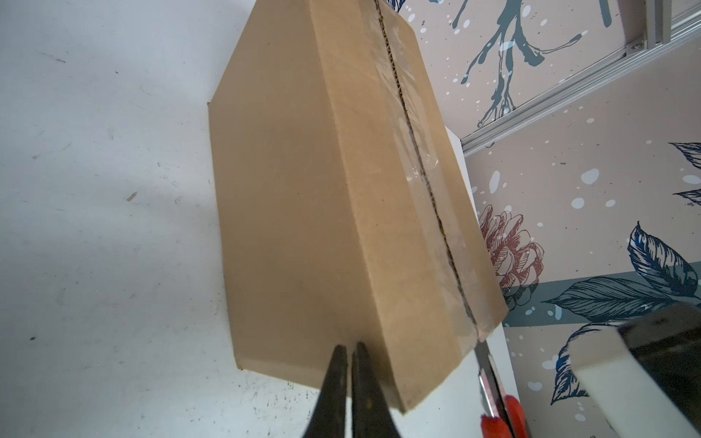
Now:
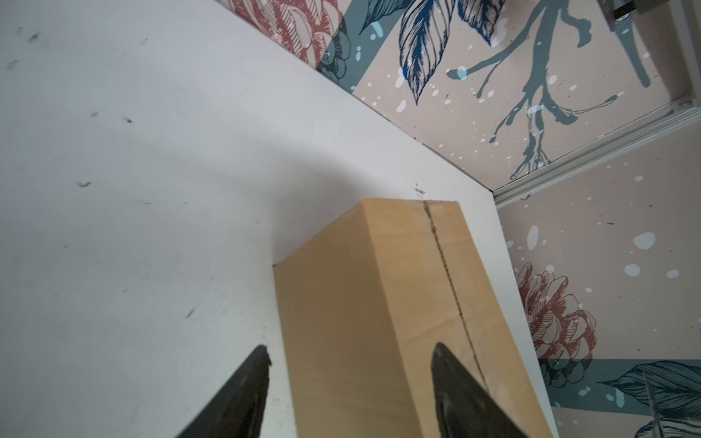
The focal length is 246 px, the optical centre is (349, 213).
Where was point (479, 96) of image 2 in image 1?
[454, 26]
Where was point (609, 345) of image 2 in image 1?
[553, 270]
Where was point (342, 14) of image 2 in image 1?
out of view
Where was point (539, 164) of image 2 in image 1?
[505, 110]
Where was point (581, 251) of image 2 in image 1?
[536, 191]
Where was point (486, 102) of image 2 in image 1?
[461, 34]
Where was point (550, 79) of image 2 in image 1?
[524, 10]
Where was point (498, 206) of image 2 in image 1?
[465, 154]
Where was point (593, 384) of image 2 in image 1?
[537, 304]
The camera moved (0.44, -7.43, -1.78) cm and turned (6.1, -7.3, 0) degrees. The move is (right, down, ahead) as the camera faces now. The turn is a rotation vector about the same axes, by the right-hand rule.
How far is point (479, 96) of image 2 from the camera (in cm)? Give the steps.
Same point in image 1: (454, 26)
Lens distortion: small, but non-square pixels can throw off triangulation
Depth: about 54.5 cm
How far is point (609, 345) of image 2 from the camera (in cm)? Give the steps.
Same point in image 1: (553, 270)
Lens distortion: small, but non-square pixels can throw off triangulation
Depth: about 50.1 cm
